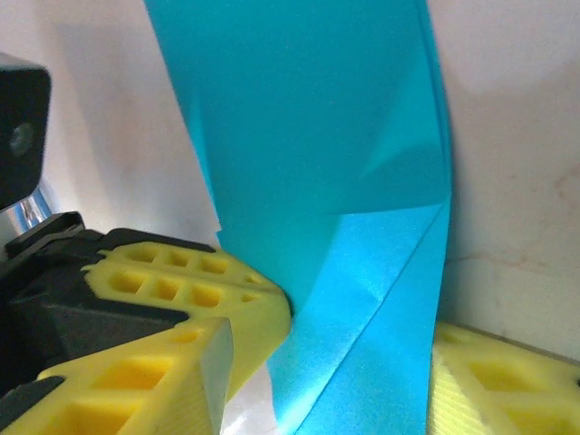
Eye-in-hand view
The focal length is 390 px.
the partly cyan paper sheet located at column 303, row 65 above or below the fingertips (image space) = above
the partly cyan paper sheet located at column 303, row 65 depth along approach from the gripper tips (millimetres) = 35
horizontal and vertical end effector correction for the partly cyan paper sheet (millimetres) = 4 left, 58 up
